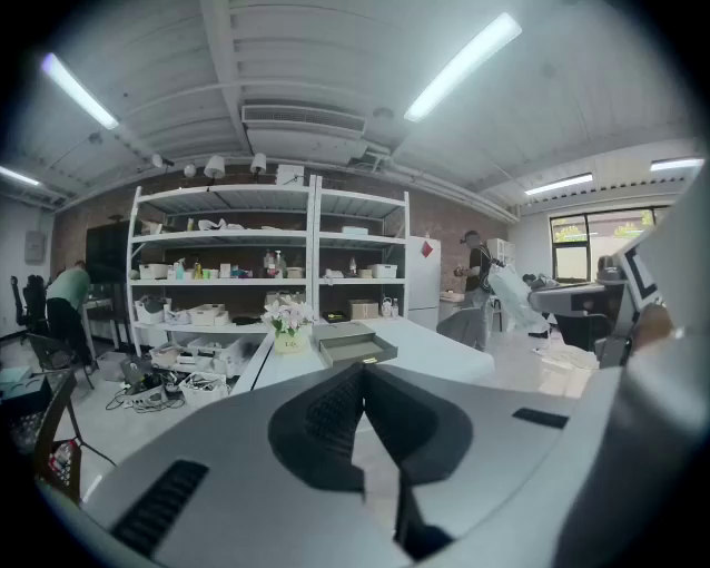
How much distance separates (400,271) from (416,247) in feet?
1.089

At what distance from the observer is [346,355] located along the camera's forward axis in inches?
21.83

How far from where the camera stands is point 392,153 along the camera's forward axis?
1888 millimetres

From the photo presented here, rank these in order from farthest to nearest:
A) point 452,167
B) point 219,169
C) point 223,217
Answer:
point 452,167
point 223,217
point 219,169

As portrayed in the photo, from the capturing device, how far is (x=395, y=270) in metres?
1.792

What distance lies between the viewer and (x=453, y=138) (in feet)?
5.261

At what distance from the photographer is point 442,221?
2.682 meters

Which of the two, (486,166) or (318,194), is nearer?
(318,194)

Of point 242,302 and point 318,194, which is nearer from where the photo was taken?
point 318,194

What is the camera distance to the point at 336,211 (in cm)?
200.1

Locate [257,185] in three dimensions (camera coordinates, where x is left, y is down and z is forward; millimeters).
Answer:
(873, -883, 1258)

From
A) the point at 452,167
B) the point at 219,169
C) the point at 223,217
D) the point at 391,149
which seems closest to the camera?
the point at 219,169

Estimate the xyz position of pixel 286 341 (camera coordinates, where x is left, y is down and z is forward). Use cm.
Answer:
(24.4, 20.5, 55.9)

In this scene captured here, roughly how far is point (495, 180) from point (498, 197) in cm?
106.6

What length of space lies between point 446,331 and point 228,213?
8.768ft

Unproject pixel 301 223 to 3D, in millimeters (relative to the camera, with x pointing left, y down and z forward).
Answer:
(680, -764, 1994)

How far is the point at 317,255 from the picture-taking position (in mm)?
1474

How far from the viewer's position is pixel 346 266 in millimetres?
2213

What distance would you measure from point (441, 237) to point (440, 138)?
1.563 meters

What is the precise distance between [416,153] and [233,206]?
2590 millimetres

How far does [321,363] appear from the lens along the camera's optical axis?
519mm

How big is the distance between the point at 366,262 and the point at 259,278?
4.554 ft
